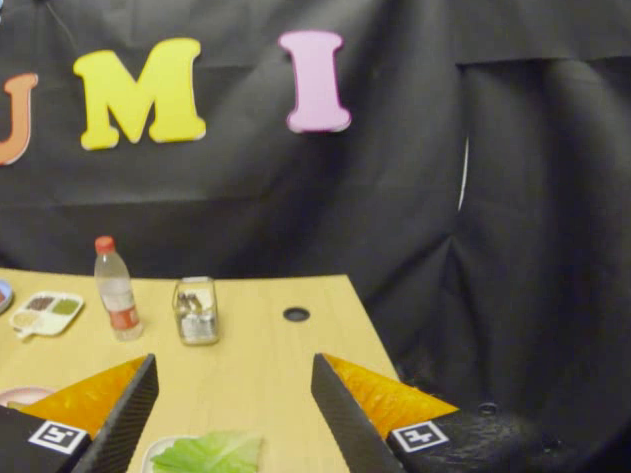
The red cap at (105, 245) sits 42.5 cm from the camera.
The pink plate at (20, 396) sits 26.5 cm from the camera.
The spot at (282, 319) sits 62.4 cm from the camera.
The spot at (117, 143) sits 68.0 cm from the camera.
The small divided dish at (48, 313) sits 48.8 cm from the camera.
The spot at (317, 334) sits 58.5 cm from the camera.
